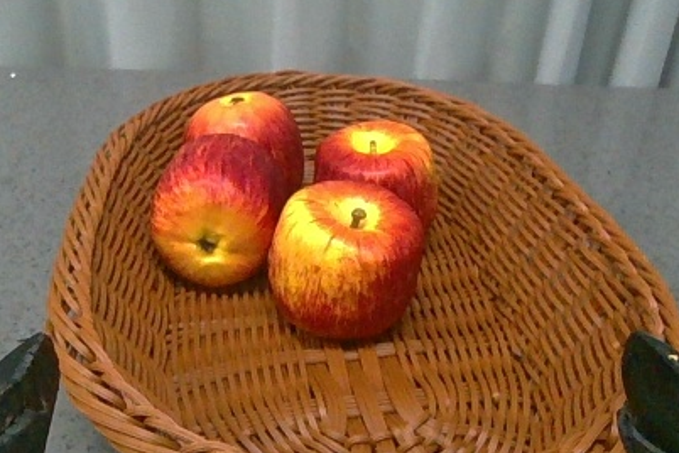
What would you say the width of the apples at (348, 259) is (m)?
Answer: The apples at (348, 259) is roughly 0.063 m across.
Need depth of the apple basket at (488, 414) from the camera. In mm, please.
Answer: Measured from the camera, the apple basket at (488, 414) is 271 mm away.
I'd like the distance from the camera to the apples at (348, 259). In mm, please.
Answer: The range from the camera to the apples at (348, 259) is 277 mm.
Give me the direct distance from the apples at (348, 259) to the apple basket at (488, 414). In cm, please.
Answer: Measured in 3D, the distance from the apples at (348, 259) to the apple basket at (488, 414) is 8.4 cm.
